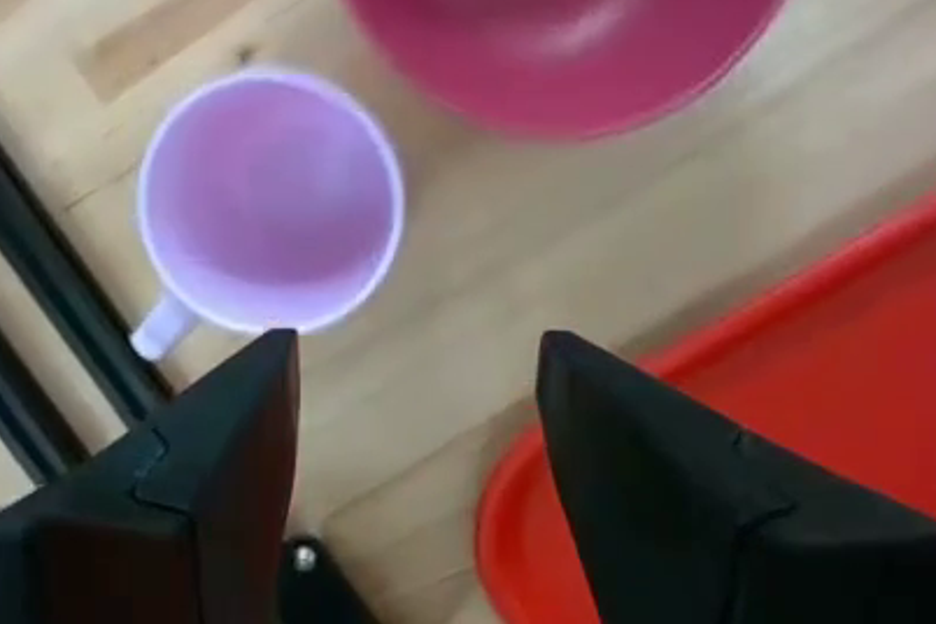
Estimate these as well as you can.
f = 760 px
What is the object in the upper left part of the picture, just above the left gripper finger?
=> It is a light purple cup with a handle.
Along the approach axis, how far is the pink mug at (x=268, y=201) ahead of the jaws? I need it in millimetres.
=> 209 mm
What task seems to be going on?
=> The gripper seems to be getting ready to pick up or move some dishes, though it isn't holding anything yet.
Is the pink mug at (x=268, y=201) leftwards compared to the claw? (Y/N)
=> Y
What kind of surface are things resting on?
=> A light wooden surface
